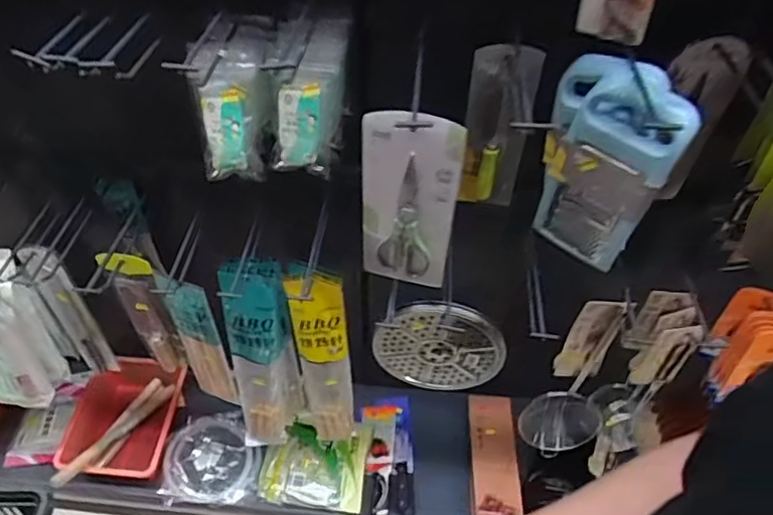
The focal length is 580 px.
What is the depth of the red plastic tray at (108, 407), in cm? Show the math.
Edges: (140, 358), (101, 476)
Actual size ≈ 33.8 cm
Apparent size = √((140 - 101)² + (476 - 358)²) = 124 px
Distance = focal length × actual size / apparent size = 580 × 33.8 / 124 = 158.1 cm
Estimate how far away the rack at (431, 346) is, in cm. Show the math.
Edges: (372, 335), (507, 353)
Actual size ≈ 23.5 cm
Apparent size = √((507 - 372)² + (353 - 335)²) = 136 px
Distance = focal length × actual size / apparent size = 580 × 23.5 / 136 = 100.2 cm
